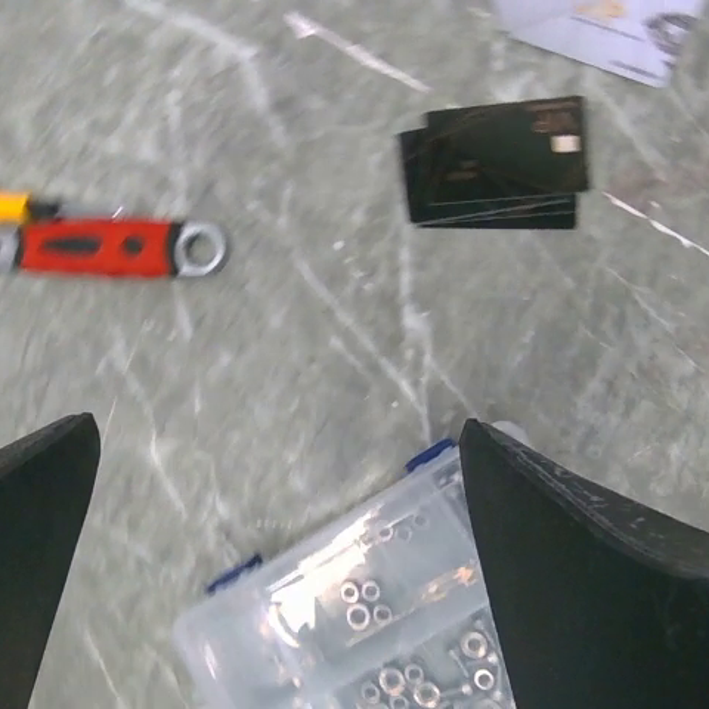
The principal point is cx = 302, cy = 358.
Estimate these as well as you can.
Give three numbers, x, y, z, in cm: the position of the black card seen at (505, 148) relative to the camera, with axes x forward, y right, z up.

34.6, 11.1, 11.4

